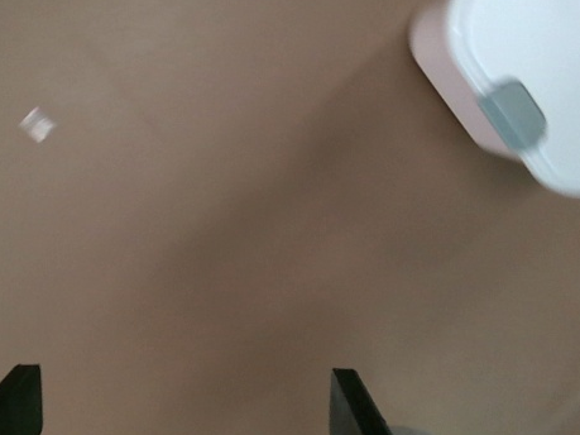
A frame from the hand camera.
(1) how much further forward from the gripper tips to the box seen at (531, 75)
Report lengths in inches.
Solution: Looks like 9.8 in.
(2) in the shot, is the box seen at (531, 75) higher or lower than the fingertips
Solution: The box seen at (531, 75) is higher in the shot.
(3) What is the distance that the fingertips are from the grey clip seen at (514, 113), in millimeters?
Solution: 383 mm.
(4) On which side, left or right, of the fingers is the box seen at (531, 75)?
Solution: Right, no doubt.
